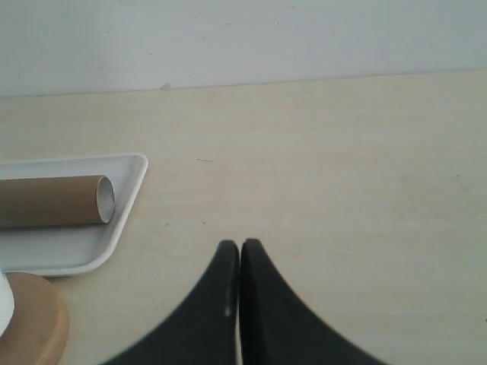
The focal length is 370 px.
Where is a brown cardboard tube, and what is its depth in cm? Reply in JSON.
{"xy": [70, 201], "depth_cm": 37.3}
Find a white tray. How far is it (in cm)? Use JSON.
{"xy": [62, 251], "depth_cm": 37.7}
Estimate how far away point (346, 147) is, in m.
0.475
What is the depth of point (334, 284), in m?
0.311
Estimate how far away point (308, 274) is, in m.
0.322
